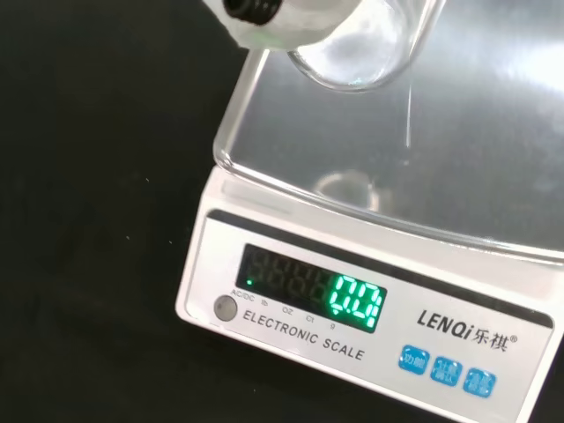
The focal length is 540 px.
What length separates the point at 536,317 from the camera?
0.253 m

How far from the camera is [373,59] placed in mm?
278

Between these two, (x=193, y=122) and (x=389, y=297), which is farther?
(x=193, y=122)

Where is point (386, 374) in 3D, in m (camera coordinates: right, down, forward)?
(0.052, 0.082, 0.274)

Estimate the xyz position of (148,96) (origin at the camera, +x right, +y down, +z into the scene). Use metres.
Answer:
(-0.092, -0.079, 0.367)

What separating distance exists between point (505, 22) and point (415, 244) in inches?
4.84

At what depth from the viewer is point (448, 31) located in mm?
277

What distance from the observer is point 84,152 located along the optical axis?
0.358 meters

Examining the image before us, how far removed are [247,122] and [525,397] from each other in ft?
0.622

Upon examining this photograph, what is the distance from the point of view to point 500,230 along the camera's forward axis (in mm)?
242

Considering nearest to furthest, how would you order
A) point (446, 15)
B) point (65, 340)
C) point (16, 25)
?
point (446, 15) → point (65, 340) → point (16, 25)

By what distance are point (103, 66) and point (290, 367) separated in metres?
0.241

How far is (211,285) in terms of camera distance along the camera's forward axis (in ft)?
0.947

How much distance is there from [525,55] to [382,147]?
0.086 m

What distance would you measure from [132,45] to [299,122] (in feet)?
0.576

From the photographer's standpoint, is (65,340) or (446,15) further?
(65,340)

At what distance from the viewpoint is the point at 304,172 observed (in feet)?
0.854

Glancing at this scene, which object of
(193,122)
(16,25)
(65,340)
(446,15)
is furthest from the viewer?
(16,25)

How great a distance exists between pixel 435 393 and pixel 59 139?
0.921ft

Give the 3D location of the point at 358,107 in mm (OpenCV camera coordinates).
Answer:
(37, -53, 270)

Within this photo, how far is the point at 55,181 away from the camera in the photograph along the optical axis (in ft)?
1.159

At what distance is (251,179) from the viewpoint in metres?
0.260

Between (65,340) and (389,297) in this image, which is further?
(65,340)
